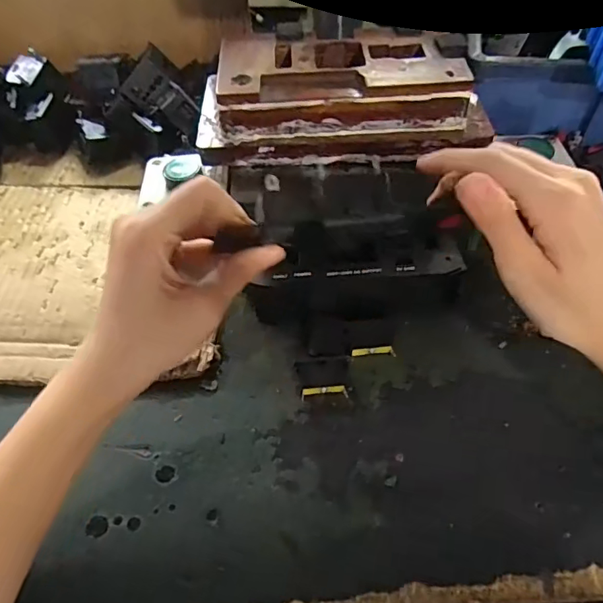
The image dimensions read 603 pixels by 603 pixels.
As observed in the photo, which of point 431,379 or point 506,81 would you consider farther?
point 506,81

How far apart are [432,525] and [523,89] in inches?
13.60

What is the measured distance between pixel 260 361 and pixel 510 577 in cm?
19.5

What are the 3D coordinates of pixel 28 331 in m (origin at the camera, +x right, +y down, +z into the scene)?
(-0.197, 0.022, 0.359)

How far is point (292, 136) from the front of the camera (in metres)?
0.363

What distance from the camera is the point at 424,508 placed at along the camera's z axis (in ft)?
0.941

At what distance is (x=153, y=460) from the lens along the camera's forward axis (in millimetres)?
306

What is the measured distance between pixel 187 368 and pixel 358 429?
12.1 cm

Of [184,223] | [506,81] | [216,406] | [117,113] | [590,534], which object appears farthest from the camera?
[117,113]

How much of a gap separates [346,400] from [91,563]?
173 mm

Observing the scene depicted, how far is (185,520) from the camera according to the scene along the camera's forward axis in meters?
0.286

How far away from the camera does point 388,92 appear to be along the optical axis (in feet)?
1.130

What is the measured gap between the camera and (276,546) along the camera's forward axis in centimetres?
27.4

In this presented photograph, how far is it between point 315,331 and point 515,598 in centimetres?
18.8

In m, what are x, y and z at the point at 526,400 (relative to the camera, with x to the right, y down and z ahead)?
(0.144, 0.063, 0.321)

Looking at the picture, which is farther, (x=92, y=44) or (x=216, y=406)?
(x=92, y=44)

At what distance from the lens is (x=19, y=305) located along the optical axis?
0.374 metres

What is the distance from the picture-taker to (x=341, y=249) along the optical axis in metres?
0.344

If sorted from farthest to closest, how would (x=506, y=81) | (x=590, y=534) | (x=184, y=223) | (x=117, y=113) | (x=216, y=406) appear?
1. (x=117, y=113)
2. (x=506, y=81)
3. (x=216, y=406)
4. (x=590, y=534)
5. (x=184, y=223)

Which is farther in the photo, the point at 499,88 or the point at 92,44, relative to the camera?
the point at 92,44

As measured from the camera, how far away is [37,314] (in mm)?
367

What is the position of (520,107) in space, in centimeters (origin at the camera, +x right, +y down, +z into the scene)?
(18.8, -16.6, 42.7)

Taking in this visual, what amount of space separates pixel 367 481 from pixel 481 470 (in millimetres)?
69
